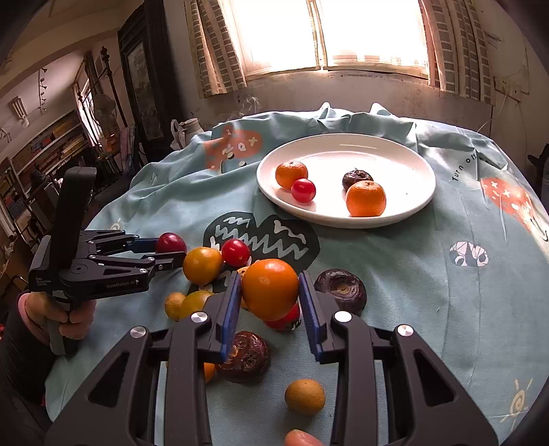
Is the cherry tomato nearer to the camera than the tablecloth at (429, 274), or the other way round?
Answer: tablecloth
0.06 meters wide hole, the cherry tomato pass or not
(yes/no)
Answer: Yes
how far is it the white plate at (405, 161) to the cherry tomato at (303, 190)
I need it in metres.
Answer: 0.194
